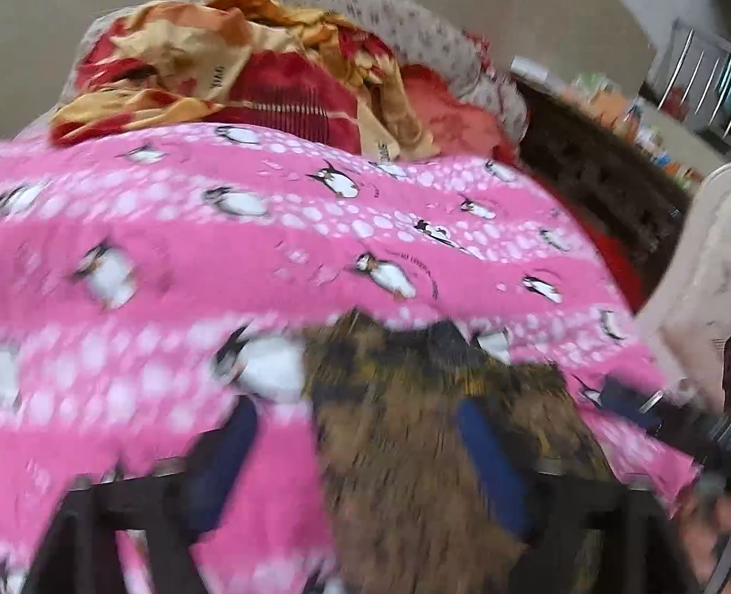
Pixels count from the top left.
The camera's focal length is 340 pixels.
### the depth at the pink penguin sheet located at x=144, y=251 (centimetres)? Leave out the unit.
17.2

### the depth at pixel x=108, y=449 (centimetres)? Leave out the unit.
12.1

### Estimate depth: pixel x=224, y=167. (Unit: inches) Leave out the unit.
10.3

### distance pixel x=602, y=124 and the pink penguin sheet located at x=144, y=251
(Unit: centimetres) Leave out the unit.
122.0

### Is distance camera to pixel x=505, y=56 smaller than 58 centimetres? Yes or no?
no

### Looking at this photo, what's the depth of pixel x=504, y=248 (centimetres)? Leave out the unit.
34.5

